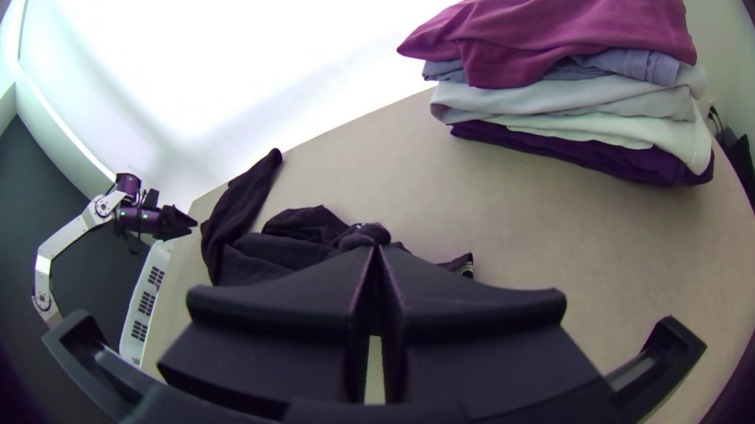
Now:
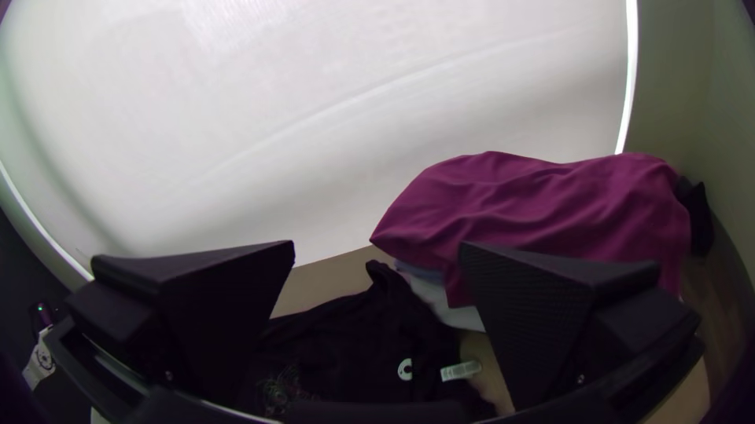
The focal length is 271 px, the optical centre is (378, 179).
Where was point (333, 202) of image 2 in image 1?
[374, 60]
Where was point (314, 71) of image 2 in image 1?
out of view
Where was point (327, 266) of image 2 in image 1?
[366, 117]
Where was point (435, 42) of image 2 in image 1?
out of view
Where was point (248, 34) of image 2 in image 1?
out of view
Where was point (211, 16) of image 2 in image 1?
out of view
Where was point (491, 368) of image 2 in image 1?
[526, 182]
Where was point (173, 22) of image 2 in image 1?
out of view
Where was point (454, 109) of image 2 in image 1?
out of view
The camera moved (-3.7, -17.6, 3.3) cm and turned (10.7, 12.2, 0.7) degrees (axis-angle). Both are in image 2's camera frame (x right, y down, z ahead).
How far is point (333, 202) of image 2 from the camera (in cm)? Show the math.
Same point in image 1: (374, 60)
Lens distortion: too large to triangulate
Depth ≈ 47.2 cm
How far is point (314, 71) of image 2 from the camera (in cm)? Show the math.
Same point in image 1: out of view, so can't triangulate
Depth ≈ 33.5 cm
